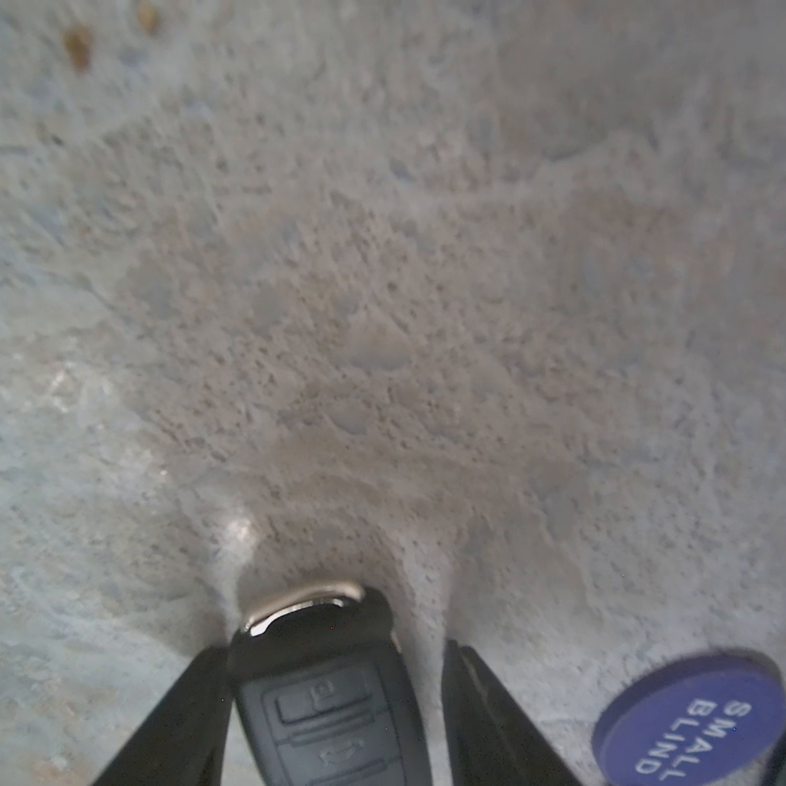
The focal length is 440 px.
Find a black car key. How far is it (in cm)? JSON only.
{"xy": [315, 664], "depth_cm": 7.3}
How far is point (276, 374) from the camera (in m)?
0.069
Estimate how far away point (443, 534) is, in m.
0.083
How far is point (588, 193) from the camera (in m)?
0.061
